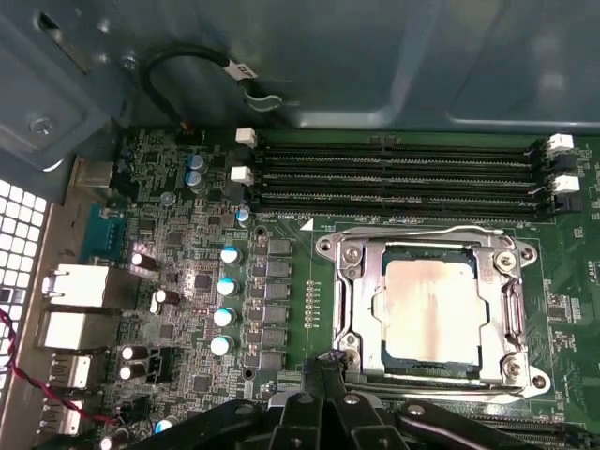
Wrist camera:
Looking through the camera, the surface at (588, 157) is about 185 millimeters away.
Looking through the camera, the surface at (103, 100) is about 145 millimeters away.
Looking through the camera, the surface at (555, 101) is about 166 millimeters away.
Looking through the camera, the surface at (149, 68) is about 148 millimeters away.
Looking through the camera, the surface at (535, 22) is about 126 millimeters away.
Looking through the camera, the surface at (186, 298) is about 179 millimeters away.
